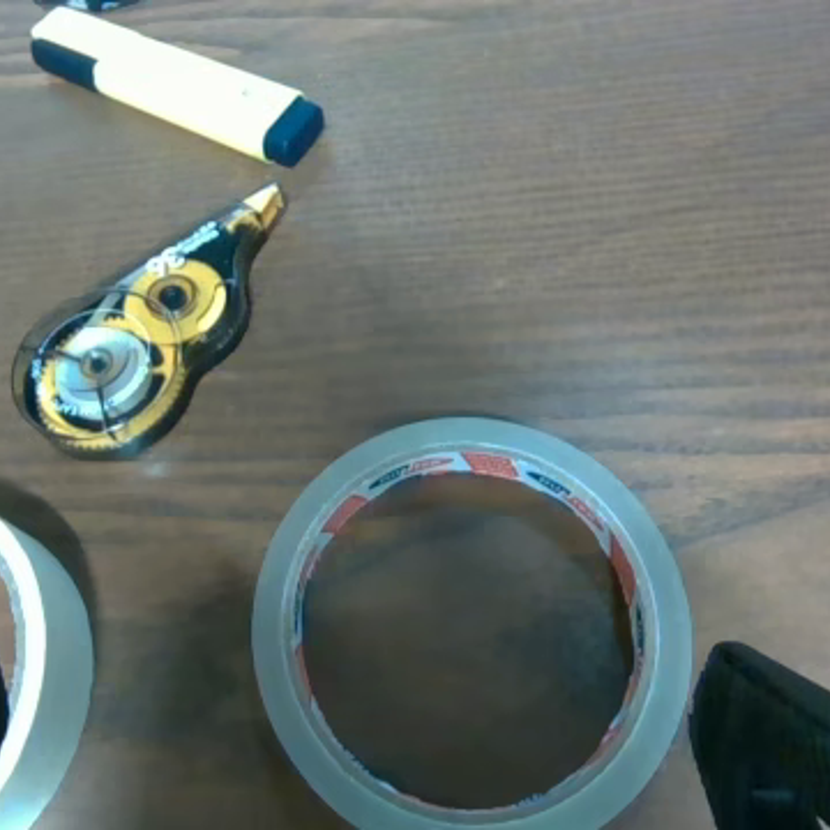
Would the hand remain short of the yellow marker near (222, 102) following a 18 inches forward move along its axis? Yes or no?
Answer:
no
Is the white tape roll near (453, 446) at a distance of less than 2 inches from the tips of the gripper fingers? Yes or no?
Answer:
no
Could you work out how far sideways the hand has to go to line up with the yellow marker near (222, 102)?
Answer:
It's 1.5 inches to the left.
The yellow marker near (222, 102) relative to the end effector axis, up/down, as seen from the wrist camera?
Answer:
You need 2.2 inches up.
